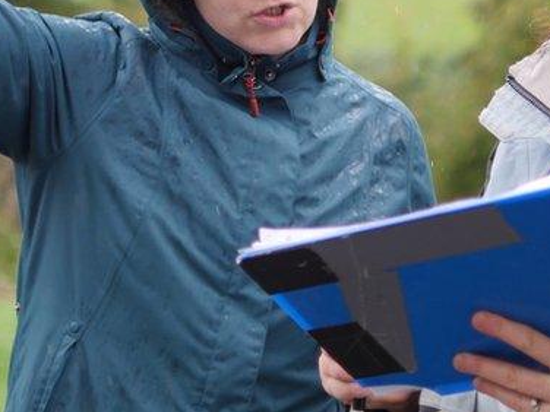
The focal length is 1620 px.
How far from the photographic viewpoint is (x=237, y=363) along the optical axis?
2692mm

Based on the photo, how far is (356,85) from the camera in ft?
10.0

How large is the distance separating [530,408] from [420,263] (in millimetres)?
278

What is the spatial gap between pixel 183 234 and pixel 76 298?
208 millimetres

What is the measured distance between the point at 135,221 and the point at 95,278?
12 centimetres

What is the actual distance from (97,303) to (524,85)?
31.2 inches

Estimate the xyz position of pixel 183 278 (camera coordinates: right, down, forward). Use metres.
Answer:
(-0.15, 0.12, 2.70)

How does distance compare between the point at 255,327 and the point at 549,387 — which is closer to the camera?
the point at 549,387

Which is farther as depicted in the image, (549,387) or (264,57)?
(264,57)

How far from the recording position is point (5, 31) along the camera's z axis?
2657mm

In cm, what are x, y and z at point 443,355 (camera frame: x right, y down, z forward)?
(22, 19, 210)

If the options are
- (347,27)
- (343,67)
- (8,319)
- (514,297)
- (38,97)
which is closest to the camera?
(514,297)

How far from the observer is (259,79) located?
288 centimetres

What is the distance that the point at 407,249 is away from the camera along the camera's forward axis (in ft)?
6.25

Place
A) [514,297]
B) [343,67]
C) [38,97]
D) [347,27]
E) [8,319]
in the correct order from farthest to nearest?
[347,27] → [8,319] → [343,67] → [38,97] → [514,297]

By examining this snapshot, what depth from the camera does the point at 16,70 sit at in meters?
2.66

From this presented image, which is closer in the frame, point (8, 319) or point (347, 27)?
point (8, 319)

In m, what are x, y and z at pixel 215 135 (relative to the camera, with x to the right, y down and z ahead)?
(-0.10, -0.12, 2.80)

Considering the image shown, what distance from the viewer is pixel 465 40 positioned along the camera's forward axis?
97.2 ft

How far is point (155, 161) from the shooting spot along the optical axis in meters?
2.75

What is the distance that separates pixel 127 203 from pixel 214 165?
171 millimetres

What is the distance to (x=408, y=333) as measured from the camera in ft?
6.76

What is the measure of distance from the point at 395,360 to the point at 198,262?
658mm
